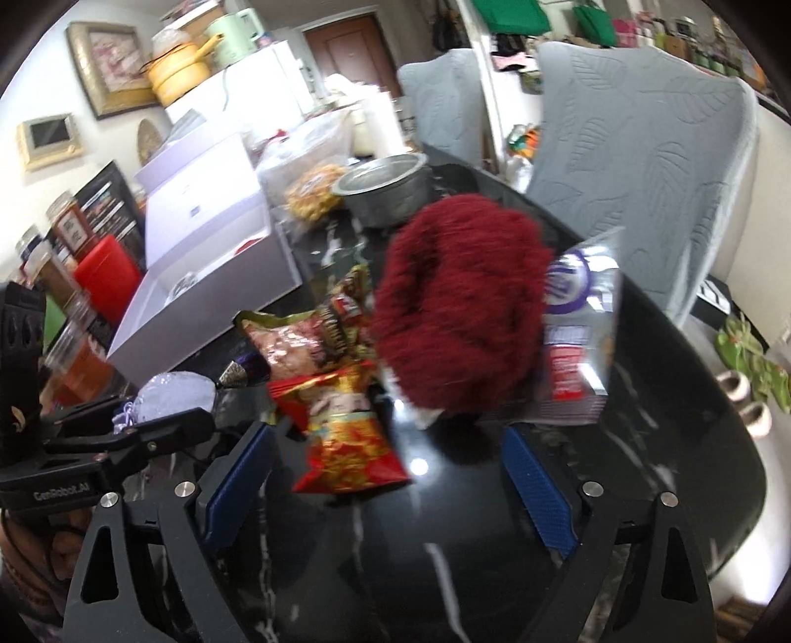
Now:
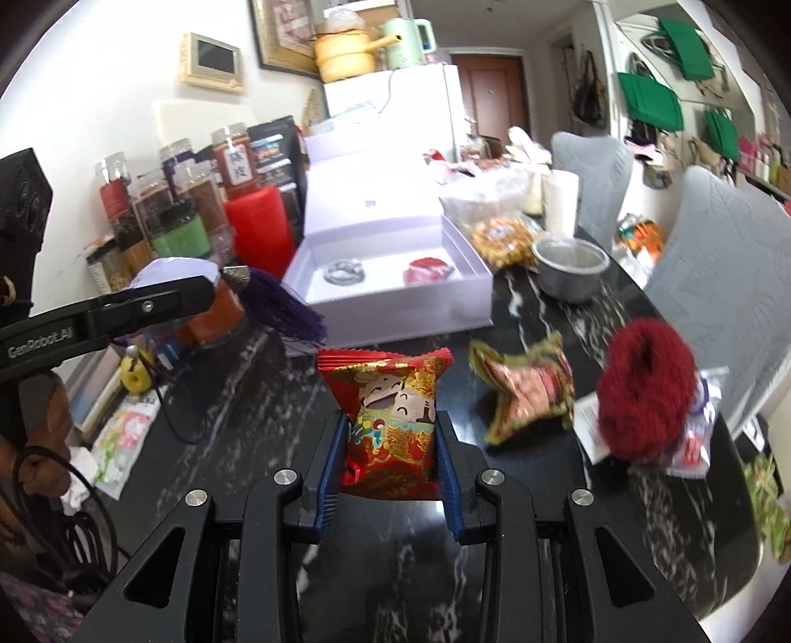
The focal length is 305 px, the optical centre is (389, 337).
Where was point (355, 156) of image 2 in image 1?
[183, 170]
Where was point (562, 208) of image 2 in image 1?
[382, 132]
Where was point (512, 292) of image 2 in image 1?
[330, 241]
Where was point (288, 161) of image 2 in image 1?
[122, 203]
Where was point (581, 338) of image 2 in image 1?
hidden
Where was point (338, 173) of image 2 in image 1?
[169, 194]
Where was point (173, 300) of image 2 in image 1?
moved
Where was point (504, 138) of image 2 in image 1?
hidden
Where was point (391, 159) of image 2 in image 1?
[213, 158]
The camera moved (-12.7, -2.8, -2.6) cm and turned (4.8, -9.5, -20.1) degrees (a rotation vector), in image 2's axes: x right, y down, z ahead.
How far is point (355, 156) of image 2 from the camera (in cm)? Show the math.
Same point in image 1: (183, 170)
Lens distortion: too large to triangulate
Estimated depth ≈ 53.0 cm
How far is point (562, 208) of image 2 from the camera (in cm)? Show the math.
Same point in image 1: (382, 132)
Lens distortion: too large to triangulate
Estimated depth ≈ 38.1 cm
